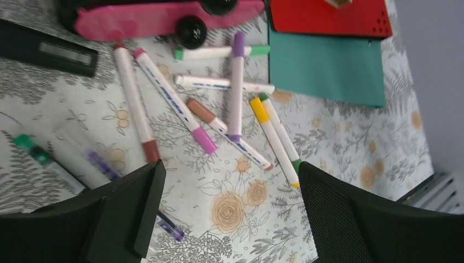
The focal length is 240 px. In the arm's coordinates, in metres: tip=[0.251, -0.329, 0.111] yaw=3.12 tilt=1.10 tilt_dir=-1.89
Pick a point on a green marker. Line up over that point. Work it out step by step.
Green marker: pixel (184, 54)
Spot straight below the gripper: (179, 164)
Gap right in the image: about -0.003 m
Gap up in the image: about 0.111 m
Image right, in the arm's axes = (cos(yaw), sin(yaw)) = (cos(3.12), sin(3.12)) = (-1.000, 0.022)
Image up, in the arm's axes = (-sin(yaw), cos(yaw)) = (-0.022, -1.000)
Move = gap right * image right + gap up * image up = -0.003 * (-1.000, 0.022) + 0.111 * (-0.022, -1.000) = (0.001, -0.111) m
Target = tip + move = (0.251, -0.329) + (0.001, -0.111) = (0.252, -0.440) m
Length of the move = sqrt(0.001^2 + (-0.111)^2) = 0.111 m
Already lined up (within 0.02 m)? 0.111 >= 0.02, so no
